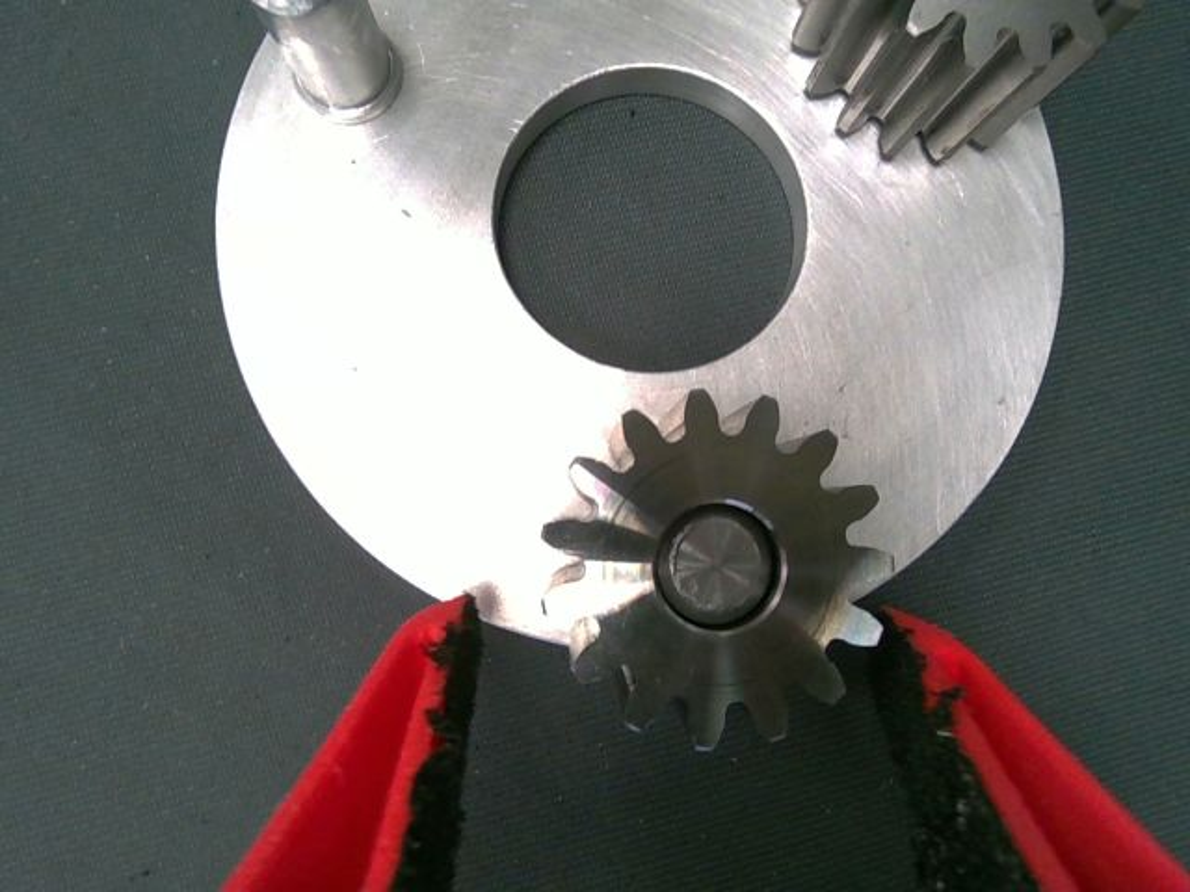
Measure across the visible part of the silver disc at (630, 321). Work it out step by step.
Actual size ≈ 13.1 cm
Opposite edges: (227, 321), (1055, 321)
Size in the image = 1055 - 227 = 828 px
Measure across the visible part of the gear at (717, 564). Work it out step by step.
Actual size ≈ 4.0 cm
Opposite edges: (709, 396), (725, 713)
Size in the image = √((725 - 709)² + (713 - 396)²) = 317 px
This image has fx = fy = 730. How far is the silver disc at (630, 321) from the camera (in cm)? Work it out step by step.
Depth = focal length · actual size / size in the image = 730 · 13.1 / 828 = 11.5 cm
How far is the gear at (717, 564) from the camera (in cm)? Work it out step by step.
Depth = focal length · actual size / size in the image = 730 · 4.0 / 317 = 9.2 cm
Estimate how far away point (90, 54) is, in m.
0.118
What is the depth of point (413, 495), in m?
0.113
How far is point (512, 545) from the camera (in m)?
0.112
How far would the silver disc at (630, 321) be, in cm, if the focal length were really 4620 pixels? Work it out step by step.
Depth = focal length · actual size / size in the image = 4620 · 13.1 / 828 = 73.1 cm
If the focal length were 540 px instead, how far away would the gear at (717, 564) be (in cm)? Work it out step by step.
Depth = focal length · actual size / size in the image = 540 · 4.0 / 317 = 6.8 cm
